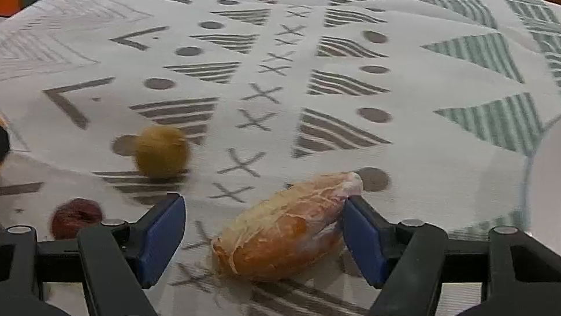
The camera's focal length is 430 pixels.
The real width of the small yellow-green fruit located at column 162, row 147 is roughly 2.6 cm.
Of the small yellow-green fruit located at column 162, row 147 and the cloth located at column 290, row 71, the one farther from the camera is the cloth.
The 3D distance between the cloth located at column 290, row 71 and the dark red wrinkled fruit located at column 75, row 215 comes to 15.6 cm.
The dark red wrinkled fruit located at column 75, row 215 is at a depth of 16.0 cm.
